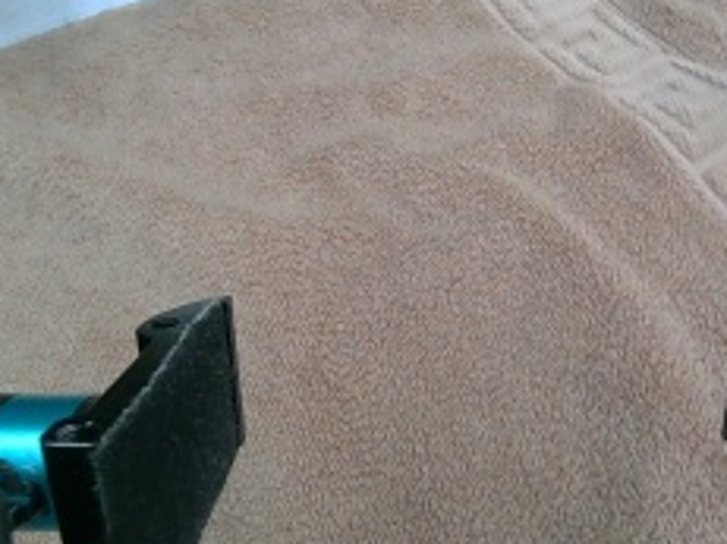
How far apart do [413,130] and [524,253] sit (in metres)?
0.068

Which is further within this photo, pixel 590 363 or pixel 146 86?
pixel 146 86

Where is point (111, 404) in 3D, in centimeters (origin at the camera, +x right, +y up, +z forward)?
(-2.7, -1.4, 7.5)

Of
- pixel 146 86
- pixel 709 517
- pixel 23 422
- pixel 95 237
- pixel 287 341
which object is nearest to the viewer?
pixel 23 422

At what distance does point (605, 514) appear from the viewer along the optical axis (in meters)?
0.160

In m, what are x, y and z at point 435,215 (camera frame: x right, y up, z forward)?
(0.024, 0.018, 0.221)

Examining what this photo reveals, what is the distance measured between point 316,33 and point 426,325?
16.2 cm

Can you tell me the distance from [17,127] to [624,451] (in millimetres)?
275

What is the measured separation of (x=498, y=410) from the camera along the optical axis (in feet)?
0.598

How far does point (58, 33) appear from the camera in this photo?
34.6cm

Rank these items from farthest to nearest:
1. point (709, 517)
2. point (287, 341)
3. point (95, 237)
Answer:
point (95, 237) > point (287, 341) > point (709, 517)

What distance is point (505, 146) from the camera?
23.4 cm

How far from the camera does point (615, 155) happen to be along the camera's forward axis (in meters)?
0.229

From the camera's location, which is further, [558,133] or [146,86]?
[146,86]

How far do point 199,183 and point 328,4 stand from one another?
115mm

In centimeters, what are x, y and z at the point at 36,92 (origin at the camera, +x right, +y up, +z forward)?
(-14.4, 7.9, 31.8)

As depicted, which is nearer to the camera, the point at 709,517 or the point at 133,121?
the point at 709,517

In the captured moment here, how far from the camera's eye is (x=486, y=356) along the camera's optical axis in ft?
0.630

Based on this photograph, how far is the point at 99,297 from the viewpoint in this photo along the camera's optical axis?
0.235 metres

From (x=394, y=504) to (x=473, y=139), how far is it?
0.129m

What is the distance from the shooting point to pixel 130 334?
222 millimetres

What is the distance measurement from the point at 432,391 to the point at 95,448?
13.2 centimetres

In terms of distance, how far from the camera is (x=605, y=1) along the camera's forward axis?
289 millimetres
